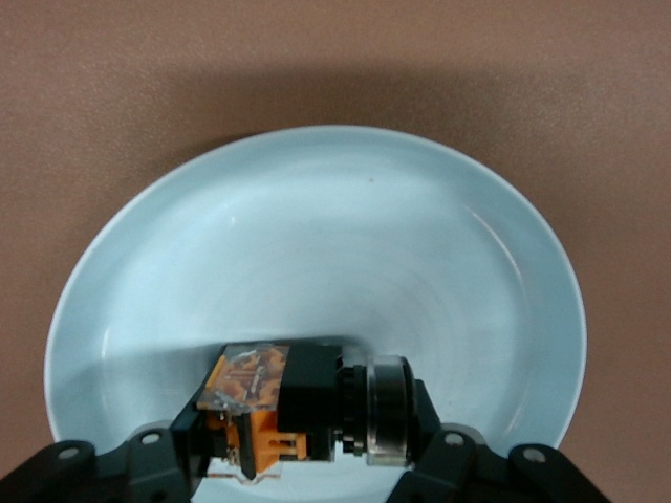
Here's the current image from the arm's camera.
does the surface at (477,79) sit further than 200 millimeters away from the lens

no

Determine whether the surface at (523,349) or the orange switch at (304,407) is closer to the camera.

the orange switch at (304,407)

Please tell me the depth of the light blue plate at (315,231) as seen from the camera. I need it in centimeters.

13.6 centimeters

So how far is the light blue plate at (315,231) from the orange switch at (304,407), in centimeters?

5.6 centimeters

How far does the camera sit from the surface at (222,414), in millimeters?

121 millimeters

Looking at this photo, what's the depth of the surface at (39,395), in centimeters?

15.0 centimeters

